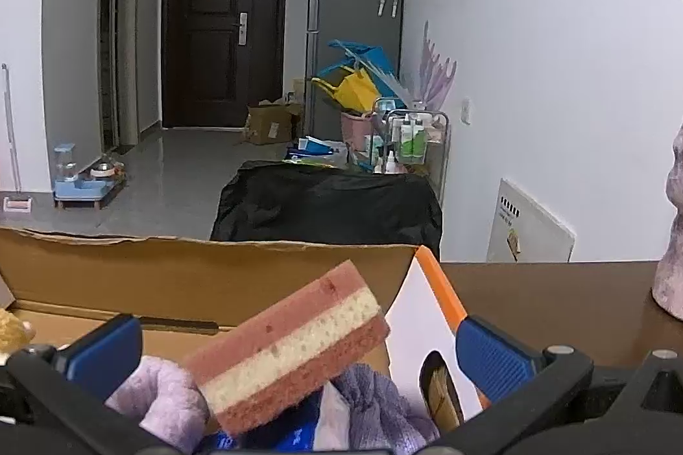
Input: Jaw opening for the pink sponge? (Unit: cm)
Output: approximately 3.2 cm
